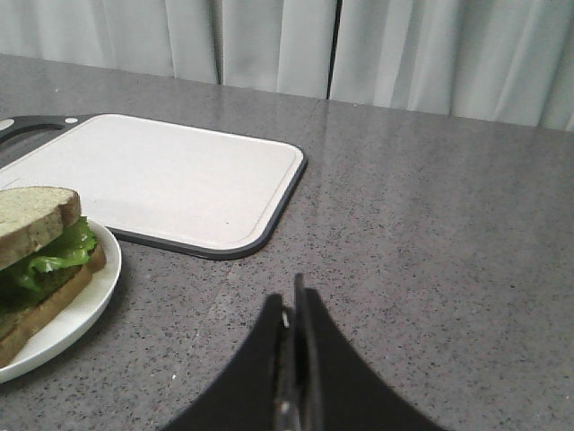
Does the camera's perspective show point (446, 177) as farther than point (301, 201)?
Yes

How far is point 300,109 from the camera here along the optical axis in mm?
704

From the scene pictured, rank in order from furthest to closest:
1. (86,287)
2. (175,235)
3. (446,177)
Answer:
(446,177), (175,235), (86,287)

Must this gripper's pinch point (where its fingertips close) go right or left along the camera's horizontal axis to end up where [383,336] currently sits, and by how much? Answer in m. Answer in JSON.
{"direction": "right", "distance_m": 0.070}

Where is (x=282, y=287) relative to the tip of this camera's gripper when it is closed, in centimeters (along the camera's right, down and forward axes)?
(-0.4, 3.5, 24.4)

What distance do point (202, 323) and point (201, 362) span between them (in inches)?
1.31

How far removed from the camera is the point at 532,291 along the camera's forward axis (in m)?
0.376

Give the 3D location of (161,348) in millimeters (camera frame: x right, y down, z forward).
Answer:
(-84, 98, 304)

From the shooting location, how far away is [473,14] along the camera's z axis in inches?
25.30

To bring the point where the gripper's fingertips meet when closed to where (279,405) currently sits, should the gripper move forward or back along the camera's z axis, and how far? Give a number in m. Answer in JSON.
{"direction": "back", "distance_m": 0.049}

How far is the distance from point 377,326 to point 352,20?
1.683ft

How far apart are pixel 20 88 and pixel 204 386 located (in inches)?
24.54

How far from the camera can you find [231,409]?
2.59 inches

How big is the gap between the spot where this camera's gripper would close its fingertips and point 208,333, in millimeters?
217

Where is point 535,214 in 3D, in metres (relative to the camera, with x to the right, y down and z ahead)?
(0.272, 0.010, 0.481)

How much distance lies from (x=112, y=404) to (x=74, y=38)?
28.93 inches

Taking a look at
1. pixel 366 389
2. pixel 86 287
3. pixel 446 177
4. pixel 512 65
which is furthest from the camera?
pixel 512 65

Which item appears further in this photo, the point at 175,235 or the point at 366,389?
the point at 175,235

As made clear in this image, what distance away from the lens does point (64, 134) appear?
0.558 m

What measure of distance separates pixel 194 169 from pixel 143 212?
0.098m

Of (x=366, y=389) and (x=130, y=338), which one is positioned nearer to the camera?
(x=366, y=389)

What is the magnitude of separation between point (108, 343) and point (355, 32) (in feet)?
1.893

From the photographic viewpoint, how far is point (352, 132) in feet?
2.094

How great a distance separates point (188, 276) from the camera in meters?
0.367

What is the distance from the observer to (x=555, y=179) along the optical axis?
0.555 metres

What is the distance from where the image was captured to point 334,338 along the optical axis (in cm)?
8.8

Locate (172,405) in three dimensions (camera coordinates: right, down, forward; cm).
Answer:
(-6.8, 12.1, 27.1)
